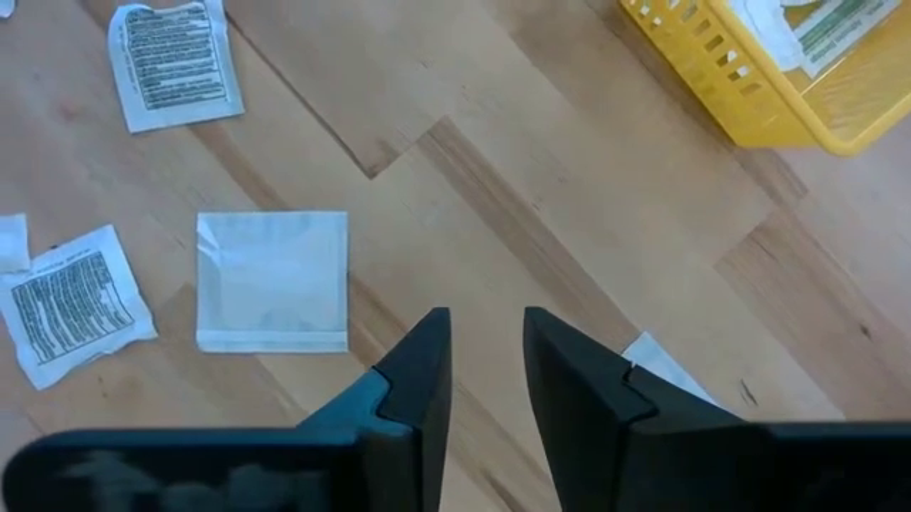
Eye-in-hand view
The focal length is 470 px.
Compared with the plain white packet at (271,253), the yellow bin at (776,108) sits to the right in the photo.
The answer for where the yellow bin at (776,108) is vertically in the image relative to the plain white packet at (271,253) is up.
